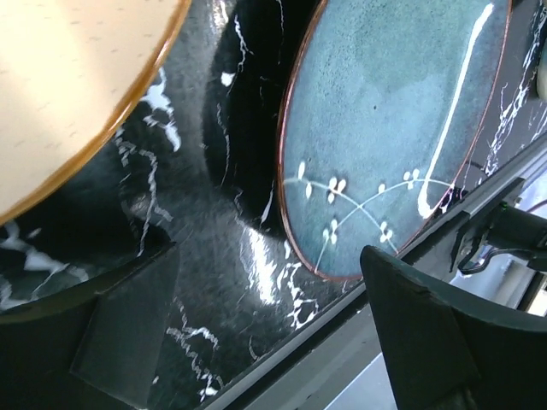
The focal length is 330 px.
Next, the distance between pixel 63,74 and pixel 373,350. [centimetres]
40.7

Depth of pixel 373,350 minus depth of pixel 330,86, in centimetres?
23.3

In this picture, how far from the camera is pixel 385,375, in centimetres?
47.7

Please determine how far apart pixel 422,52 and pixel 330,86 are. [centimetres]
8.5

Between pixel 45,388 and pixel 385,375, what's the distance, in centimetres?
50.4

